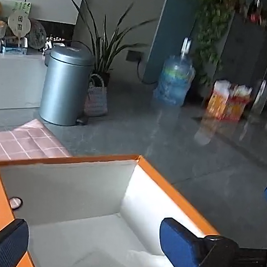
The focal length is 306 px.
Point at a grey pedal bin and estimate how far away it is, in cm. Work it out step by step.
Pixel: (66, 87)
Edge pixels: (59, 125), (73, 47)
Span in the image = √((73 − 59)² + (125 − 47)²) = 79 px
True span ≈ 42.8 cm
Depth = focal length × true span / span in the image = 306 × 42.8 / 79 = 165.8 cm
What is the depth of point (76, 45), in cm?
195.2
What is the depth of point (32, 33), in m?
1.674
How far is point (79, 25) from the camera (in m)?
1.888
